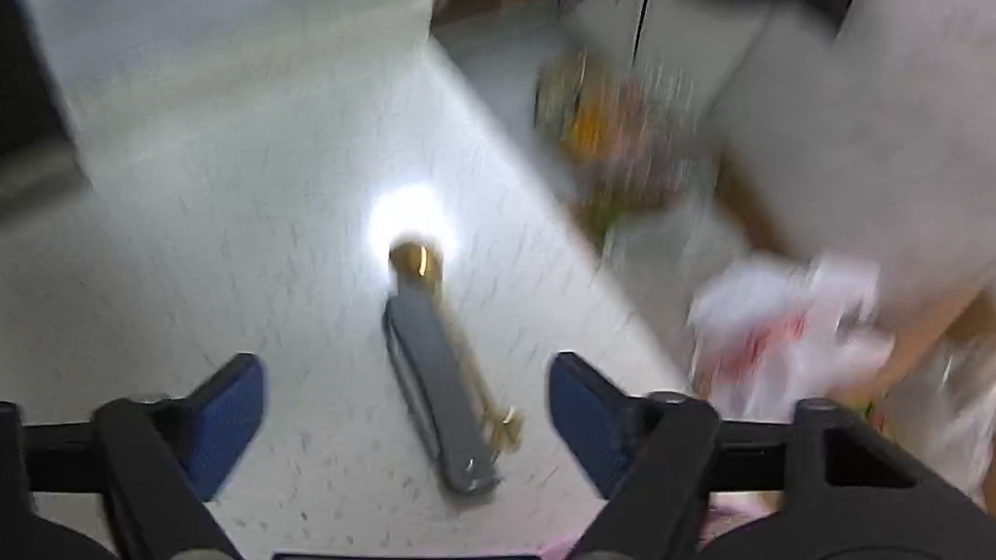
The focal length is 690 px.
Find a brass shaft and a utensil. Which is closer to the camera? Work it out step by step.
Brass shaft: at (416, 261), depth ~ 31.9 cm
Utensil: at (442, 385), depth ~ 28.5 cm
Comparison: 28.5 < 31.9
Closer: utensil
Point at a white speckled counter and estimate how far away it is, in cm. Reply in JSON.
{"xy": [182, 252], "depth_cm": 32.3}
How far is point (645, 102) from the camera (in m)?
1.156
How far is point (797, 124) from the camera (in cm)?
105.5
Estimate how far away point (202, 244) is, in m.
0.327
